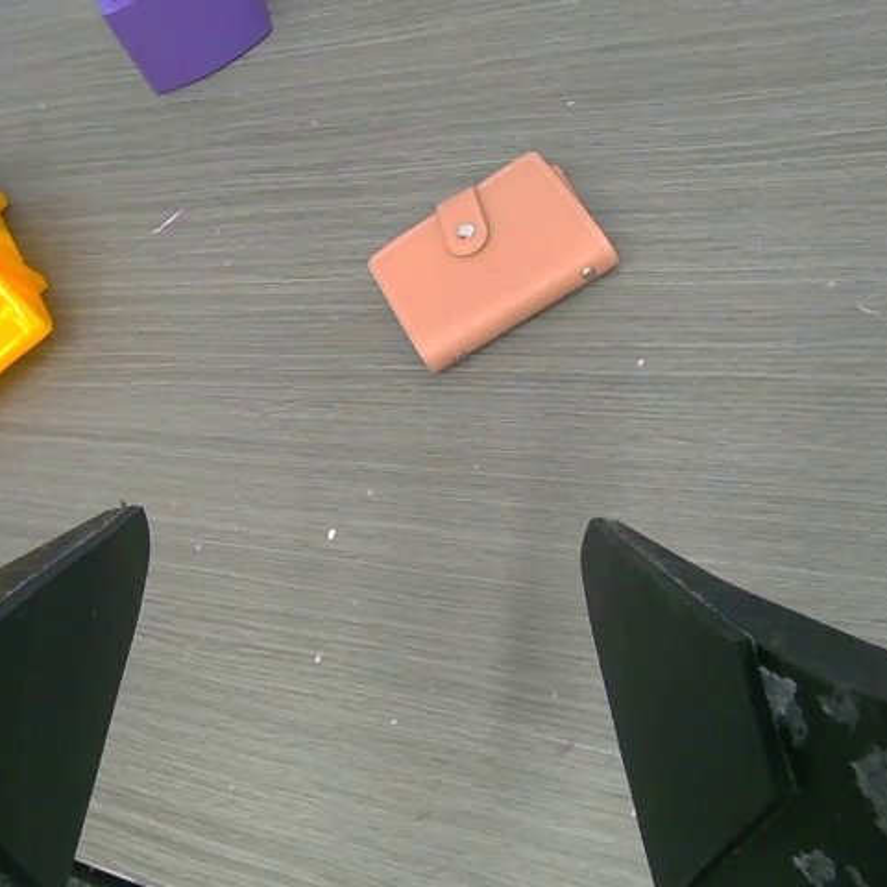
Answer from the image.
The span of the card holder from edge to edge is 0.10 metres.
